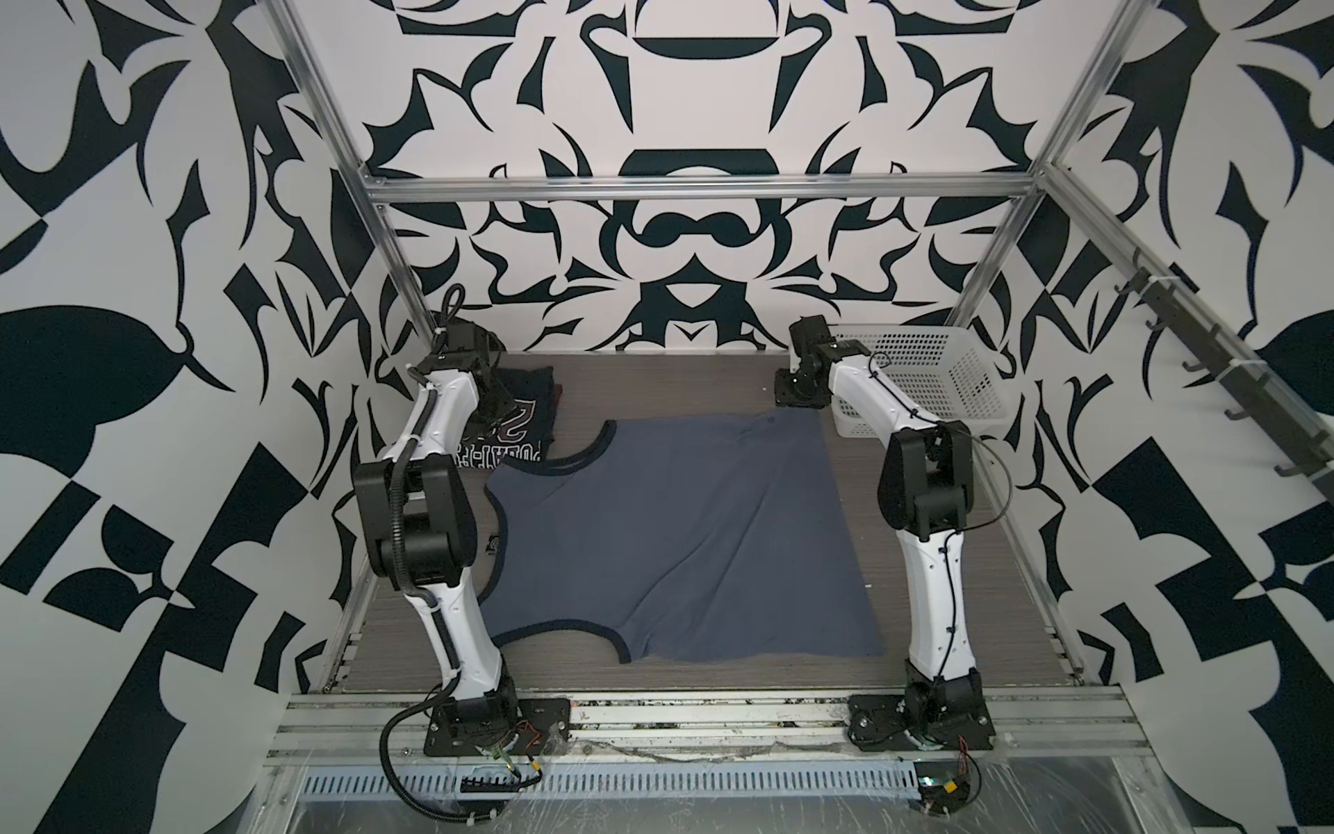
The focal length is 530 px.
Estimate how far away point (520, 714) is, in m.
0.751
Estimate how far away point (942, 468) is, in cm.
66.8
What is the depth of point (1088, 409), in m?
0.850
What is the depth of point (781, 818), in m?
0.685
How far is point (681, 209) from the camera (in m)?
1.010
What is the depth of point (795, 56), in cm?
80.7
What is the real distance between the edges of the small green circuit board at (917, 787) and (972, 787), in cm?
7.2
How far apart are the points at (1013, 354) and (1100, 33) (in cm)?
51.6
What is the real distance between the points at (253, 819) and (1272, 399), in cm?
131.5
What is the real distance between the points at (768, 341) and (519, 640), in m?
0.828
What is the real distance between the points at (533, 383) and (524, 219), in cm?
33.1
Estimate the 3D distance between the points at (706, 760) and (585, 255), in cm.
90.8
